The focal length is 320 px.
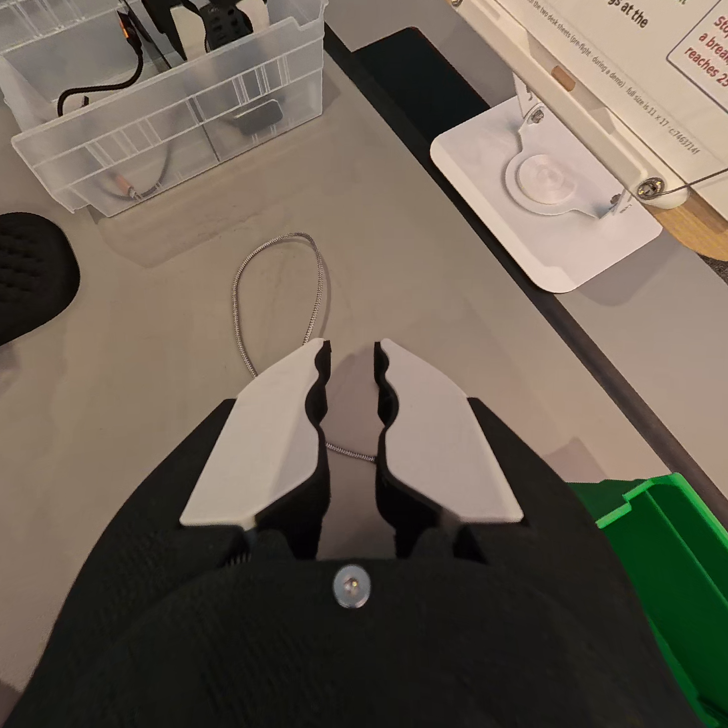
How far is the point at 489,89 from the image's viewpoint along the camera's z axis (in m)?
0.389

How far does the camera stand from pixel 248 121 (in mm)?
329

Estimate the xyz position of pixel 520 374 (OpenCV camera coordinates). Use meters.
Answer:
(0.146, 0.009, 0.305)

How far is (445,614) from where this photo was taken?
0.048 metres

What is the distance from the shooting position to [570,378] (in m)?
0.305

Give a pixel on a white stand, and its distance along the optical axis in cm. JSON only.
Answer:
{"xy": [546, 226], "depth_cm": 34.0}

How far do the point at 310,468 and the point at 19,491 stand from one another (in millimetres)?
351

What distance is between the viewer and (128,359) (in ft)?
0.979

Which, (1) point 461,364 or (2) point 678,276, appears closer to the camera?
(1) point 461,364

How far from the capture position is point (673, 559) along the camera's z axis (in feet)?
0.698

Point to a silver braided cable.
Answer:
[235,297]

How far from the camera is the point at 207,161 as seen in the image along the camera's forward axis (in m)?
0.342

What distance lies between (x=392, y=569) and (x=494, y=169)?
0.415 meters

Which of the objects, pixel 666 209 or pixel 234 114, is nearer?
pixel 666 209

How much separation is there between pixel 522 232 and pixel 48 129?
16.48 inches

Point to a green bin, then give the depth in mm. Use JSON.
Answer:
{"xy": [679, 559], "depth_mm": 208}

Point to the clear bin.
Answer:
(171, 143)

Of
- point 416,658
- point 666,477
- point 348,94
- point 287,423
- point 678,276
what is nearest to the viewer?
point 416,658

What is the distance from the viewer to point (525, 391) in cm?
30.1

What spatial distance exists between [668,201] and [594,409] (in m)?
0.176

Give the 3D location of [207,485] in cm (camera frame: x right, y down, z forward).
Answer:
(-3.4, 2.6, 7.0)
